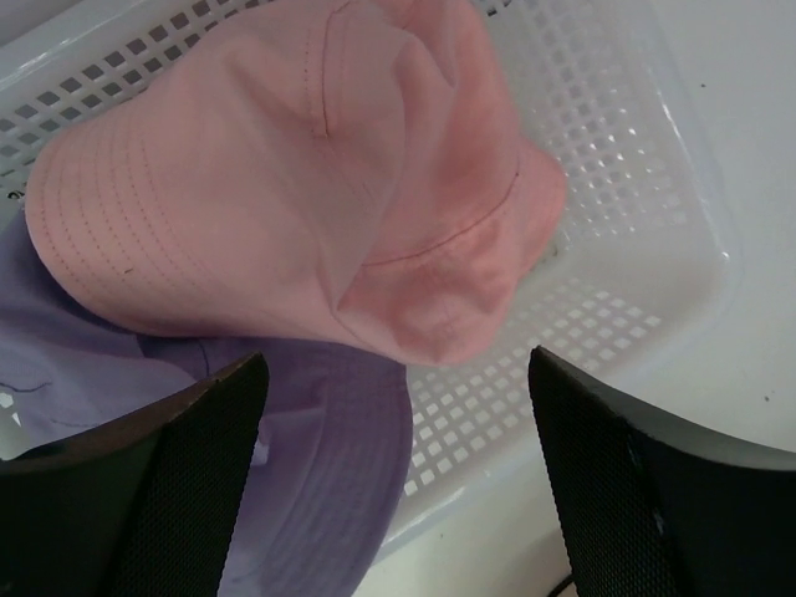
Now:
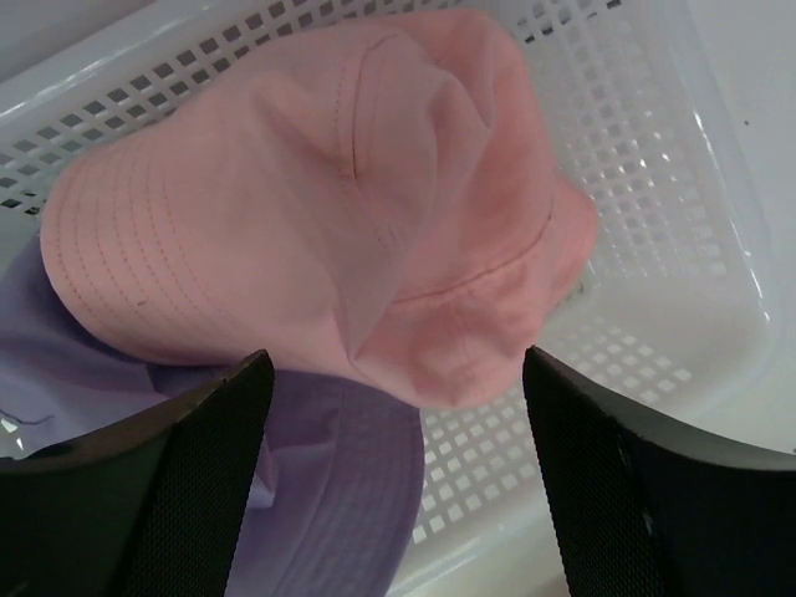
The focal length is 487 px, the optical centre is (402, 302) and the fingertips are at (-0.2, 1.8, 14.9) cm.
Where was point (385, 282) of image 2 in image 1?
[363, 238]
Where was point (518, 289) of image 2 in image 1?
[491, 246]
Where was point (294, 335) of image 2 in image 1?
[280, 299]
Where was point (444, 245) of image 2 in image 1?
[418, 207]
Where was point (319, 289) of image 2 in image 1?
[300, 250]
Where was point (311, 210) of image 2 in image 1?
[289, 172]
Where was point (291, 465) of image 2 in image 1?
[284, 428]
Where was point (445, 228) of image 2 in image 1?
[419, 190]
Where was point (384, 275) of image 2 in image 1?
[362, 232]
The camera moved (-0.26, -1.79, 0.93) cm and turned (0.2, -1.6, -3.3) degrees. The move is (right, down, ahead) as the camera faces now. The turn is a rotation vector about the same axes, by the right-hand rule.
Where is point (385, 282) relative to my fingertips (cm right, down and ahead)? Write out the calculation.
In image 1: (363, 238)
Lens distortion: small
Without the rotation = (363, 238) rotated by (-0.2, 1.6, 3.3) degrees = (380, 238)
Shift in y = 238 - 282 = -44 px
Pixels from centre = 238 - 302 = -64 px
Depth = (focal length × move down - pixels from centre × move ahead) / shift = (487 × (-1.79) - (-64) × 0.93) / (-44) = (-871.73 - (-59.52)) / (-44) = -812.21 / (-44) = 18.5 cm
Right of the camera = (x - centre x) × depth / focal length = (385 - 402) × 18.5 / 487 = -0.6 cm
Down from the camera = (y - centre y) × depth / focal length = (282 - 302) × 18.5 / 487 = -0.8 cm
From the fingertips = (right, down, depth) - fingertips = (-0.6, -0.8, 18.5) - (-0.2, 1.8, 14.9) = (-0.4, -2.6, 3.6) cm
Between the fingers? no
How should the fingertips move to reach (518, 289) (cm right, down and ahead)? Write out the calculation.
In image 1: (491, 246)
Lens distortion: small
Without the rotation = (491, 246) rotated by (-0.2, 1.6, 3.3) degrees = (508, 253)
Shift in y = 253 - 289 = -36 px
Pixels from centre = 253 - 302 = -49 px
Depth = (focal length × move down - pixels from centre × move ahead) / shift = (487 × (-1.79) - (-49) × 0.93) / (-36) = (-871.73 - (-45.57)) / (-36) = -826.16 / (-36) = 22.9 cm
Right of the camera = (x - centre x) × depth / focal length = (518 - 402) × 22.9 / 487 = 5.5 cm
Down from the camera = (y - centre y) × depth / focal length = (289 - 302) × 22.9 / 487 = -0.6 cm
From the fingertips = (right, down, depth) - fingertips = (5.5, -0.6, 22.9) - (-0.2, 1.8, 14.9) = (5.7, -2.4, 8.0) cm
Between the fingers? no
